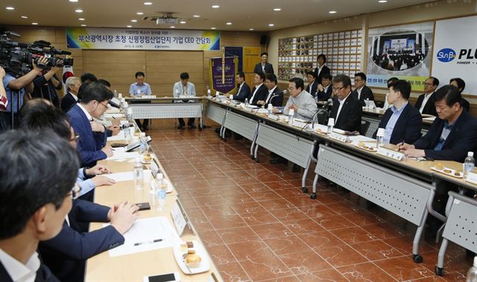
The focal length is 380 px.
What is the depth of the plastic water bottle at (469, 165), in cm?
289.3
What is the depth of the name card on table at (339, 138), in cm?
417.8
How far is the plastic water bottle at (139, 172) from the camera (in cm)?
260.8
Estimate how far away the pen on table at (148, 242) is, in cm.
174.0
